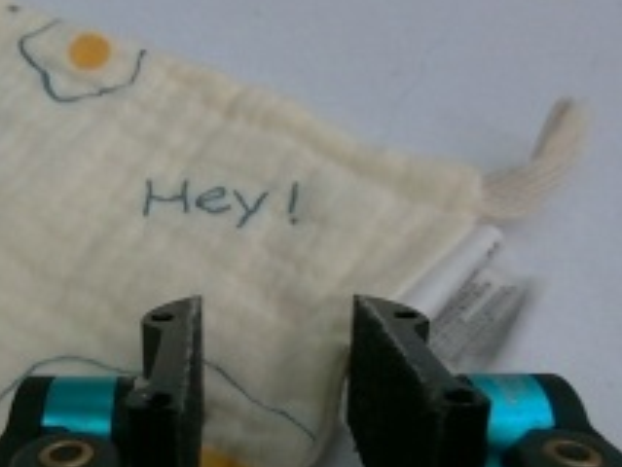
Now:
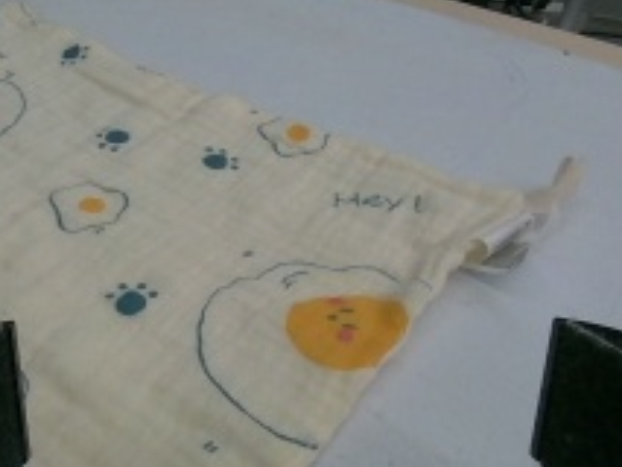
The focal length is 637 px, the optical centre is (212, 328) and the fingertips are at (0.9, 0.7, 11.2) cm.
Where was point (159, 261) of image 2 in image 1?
out of view
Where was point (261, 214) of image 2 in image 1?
[6, 241]
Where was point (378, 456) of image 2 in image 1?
out of view
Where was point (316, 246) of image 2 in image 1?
[102, 315]
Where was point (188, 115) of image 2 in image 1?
out of view
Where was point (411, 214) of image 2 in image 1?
[280, 229]
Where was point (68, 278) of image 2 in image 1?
out of view
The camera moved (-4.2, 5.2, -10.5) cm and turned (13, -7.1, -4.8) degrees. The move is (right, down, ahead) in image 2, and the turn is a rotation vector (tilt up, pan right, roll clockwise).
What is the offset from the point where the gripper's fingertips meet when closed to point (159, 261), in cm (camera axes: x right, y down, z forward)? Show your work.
Match in image 1: out of view, so can't triangulate
Depth by eye ≈ 22.1 cm
Right of the camera = (x − centre x) × depth ÷ focal length = (159 − 212) × 22.1 ÷ 637 = -1.8 cm
Down from the camera = (y − centre y) × depth ÷ focal length = (261 − 328) × 22.1 ÷ 637 = -2.3 cm
Offset = (right, down, depth) − fingertips = (-1.8, -2.3, 22.1) − (0.9, 0.7, 11.2) = (-2.7, -3.0, 10.9) cm
Is that point where the fingertips would close? no
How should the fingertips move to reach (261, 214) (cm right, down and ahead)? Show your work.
Match in image 1: (6, 241)
Lens distortion: small
With the camera's turn undone = (6, 241) rotated by (-13, 7.1, 4.8) degrees = (93, 374)
Disparity in x = 93 − 261 = -168 px
Pixels from centre = 93 − 212 = -119 px
Depth = (focal length × move right − pixels from centre × move ahead) ÷ disparity = (637 × (-4.2) − (-119) × (-10.5)) ÷ (-168) = (-2675.4 − 1249.5) ÷ (-168) = -3924.9 ÷ (-168) = 23.4 cm
Right of the camera = (x − centre x) × depth ÷ focal length = (261 − 212) × 23.4 ÷ 637 = 1.8 cm
Down from the camera = (y − centre y) × depth ÷ focal length = (214 − 328) × 23.4 ÷ 637 = -4.2 cm
Offset = (right, down, depth) − fingertips = (1.8, -4.2, 23.4) − (0.9, 0.7, 11.2) = (0.9, -4.9, 12.2) cm
Is that point where the fingertips would close? no
